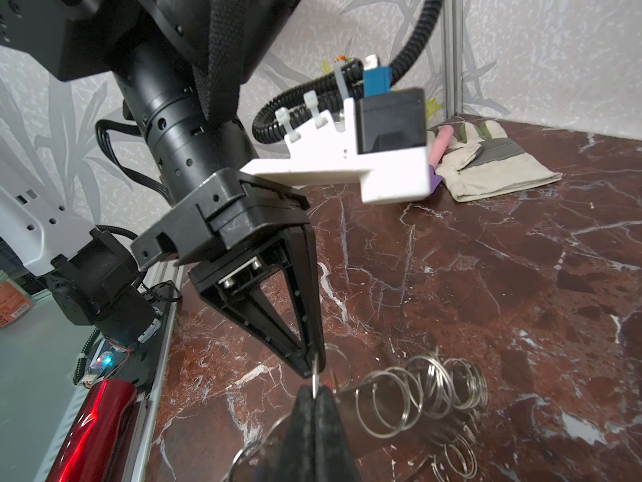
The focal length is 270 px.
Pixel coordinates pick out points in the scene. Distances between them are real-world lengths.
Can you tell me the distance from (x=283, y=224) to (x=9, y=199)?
31.5cm

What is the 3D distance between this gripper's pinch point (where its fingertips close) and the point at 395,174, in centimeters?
9.3

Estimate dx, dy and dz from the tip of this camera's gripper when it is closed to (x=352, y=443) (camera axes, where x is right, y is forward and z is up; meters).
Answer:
(0.030, 0.121, -0.099)

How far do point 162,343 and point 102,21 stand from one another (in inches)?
13.97

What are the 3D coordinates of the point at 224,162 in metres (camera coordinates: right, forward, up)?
(-0.052, 0.143, 0.039)

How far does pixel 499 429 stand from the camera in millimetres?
200

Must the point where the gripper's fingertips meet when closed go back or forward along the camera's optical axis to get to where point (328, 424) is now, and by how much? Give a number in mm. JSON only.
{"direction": "back", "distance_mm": 21}

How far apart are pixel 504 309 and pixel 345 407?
174 millimetres

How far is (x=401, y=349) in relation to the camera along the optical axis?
10.47 inches

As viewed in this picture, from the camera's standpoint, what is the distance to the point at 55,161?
0.53 meters

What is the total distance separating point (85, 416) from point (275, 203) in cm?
30.5

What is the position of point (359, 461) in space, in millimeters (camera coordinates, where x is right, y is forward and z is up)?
(29, 208, -158)

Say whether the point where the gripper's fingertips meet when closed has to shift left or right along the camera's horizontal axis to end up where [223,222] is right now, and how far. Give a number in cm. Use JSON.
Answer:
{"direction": "left", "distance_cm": 3.6}

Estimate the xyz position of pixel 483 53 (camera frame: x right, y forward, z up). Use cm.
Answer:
(35.3, 60.7, 38.1)

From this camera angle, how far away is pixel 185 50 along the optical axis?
5.01 inches

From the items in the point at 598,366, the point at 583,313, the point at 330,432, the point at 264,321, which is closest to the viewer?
the point at 330,432

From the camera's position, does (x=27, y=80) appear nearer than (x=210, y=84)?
No

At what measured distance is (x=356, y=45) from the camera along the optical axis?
0.61 meters

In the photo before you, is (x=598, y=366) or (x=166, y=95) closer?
(x=166, y=95)

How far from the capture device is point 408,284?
32.4 centimetres

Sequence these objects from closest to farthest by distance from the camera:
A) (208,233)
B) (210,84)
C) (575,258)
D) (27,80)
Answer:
1. (208,233)
2. (210,84)
3. (575,258)
4. (27,80)

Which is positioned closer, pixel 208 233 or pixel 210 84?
pixel 208 233

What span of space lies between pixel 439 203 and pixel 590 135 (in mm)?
261

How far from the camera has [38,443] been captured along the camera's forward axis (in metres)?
0.30

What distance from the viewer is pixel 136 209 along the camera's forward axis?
61.6cm

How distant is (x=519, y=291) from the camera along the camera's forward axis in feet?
0.91

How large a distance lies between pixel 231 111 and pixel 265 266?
0.276 feet
